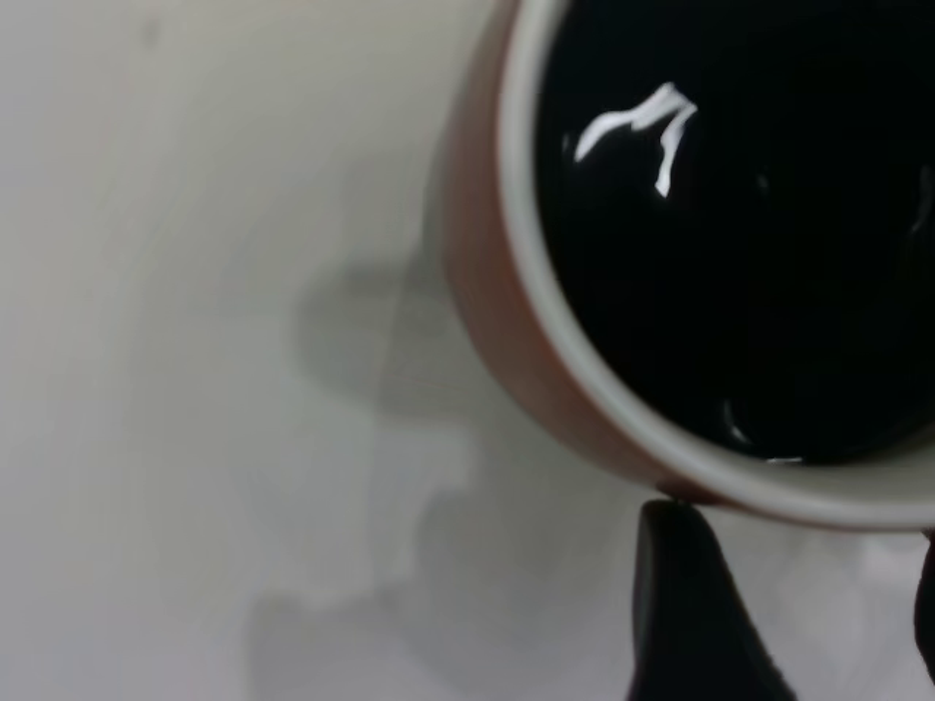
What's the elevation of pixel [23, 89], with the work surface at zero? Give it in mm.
0 mm
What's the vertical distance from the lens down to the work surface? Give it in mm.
181 mm
